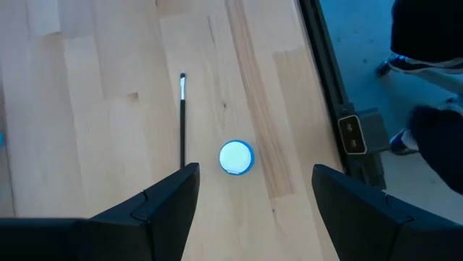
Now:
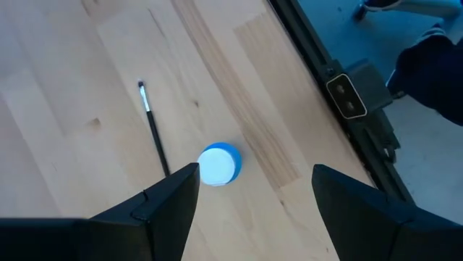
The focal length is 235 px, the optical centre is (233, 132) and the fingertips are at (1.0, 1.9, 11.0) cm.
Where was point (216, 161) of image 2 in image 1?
[237, 152]
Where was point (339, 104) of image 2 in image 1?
[345, 139]
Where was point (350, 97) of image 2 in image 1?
[355, 136]
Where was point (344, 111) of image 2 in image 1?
[347, 146]
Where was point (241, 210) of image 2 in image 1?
[237, 206]
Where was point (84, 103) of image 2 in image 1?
[130, 77]
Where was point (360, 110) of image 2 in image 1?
[361, 149]
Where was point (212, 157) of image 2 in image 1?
[234, 148]
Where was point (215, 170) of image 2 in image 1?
[234, 158]
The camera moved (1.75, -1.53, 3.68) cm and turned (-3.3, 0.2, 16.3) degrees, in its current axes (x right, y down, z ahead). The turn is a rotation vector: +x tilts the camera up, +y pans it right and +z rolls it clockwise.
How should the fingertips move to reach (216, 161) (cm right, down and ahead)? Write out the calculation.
In image 1: (237, 152)
Lens distortion: small
With the camera's turn undone = (237, 152) rotated by (3.3, -0.2, -16.3) degrees = (240, 137)
Shift in x = 240 - 216 = 24 px
Pixels from centre = 240 - 233 = 7 px
Depth = (focal length * move right - pixels from centre * move ahead) / shift = (235 * 1.75 - 7 * 3.68) / 24 = (411.25 - 25.76) / 24 = 385.49 / 24 = 16.1 cm
Right of the camera = (x - centre x) * depth / focal length = (216 - 233) * 16.1 / 235 = -1.2 cm
Down from the camera = (y - centre y) * depth / focal length = (161 - 132) * 16.1 / 235 = 2.0 cm
From the fingertips = (right, down, depth) - fingertips = (-1.2, 2.0, 16.1) - (1.0, 1.9, 11.0) = (-2.2, 0.1, 5.1) cm
Would the fingertips close on that exact spot? no
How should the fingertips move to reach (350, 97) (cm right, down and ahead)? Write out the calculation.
In image 1: (355, 136)
Lens distortion: small
With the camera's turn undone = (355, 136) rotated by (3.3, -0.2, -16.3) degrees = (349, 88)
Shift in y = 88 - 97 = -9 px, too small to triangulate
Depth by eye ~ 21.2 cm
Right of the camera = (x - centre x) * depth / focal length = (350 - 233) * 21.2 / 235 = 10.6 cm
Down from the camera = (y - centre y) * depth / focal length = (97 - 132) * 21.2 / 235 = -3.2 cm
From the fingertips = (right, down, depth) - fingertips = (10.6, -3.2, 21.2) - (1.0, 1.9, 11.0) = (9.6, -5.1, 10.2) cm
Would the fingertips close on that exact spot? no
